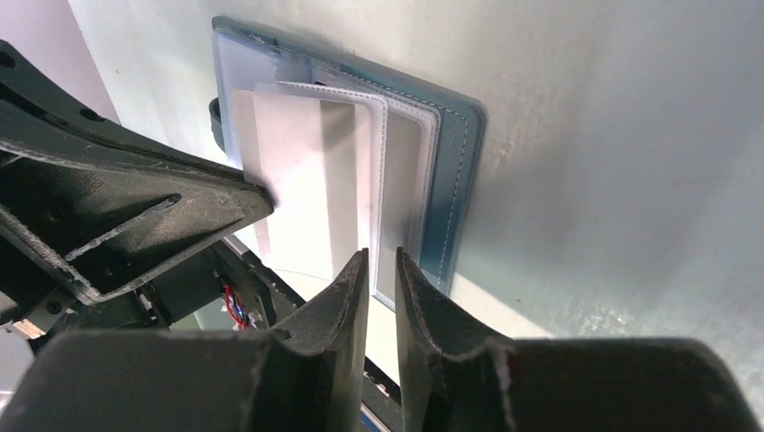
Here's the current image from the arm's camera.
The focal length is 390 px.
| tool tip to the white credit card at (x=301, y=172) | 46mm |
